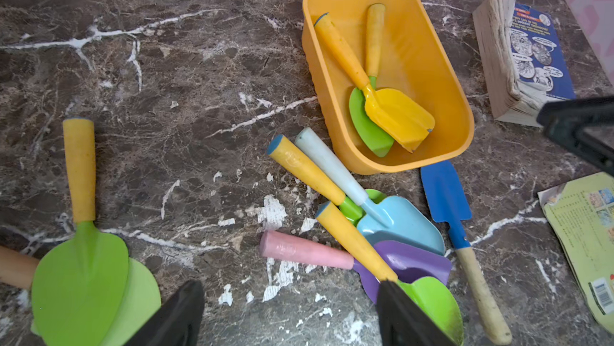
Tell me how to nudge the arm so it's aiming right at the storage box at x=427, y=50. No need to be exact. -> 18 cm to the right, 6 cm up.
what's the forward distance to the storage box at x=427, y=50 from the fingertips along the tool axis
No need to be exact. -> 27 cm.
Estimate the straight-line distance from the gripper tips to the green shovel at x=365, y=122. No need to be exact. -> 25 cm.
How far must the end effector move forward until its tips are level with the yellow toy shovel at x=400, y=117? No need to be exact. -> 24 cm.
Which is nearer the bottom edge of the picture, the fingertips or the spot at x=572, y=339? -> The spot at x=572, y=339.
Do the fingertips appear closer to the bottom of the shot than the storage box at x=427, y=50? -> Yes.
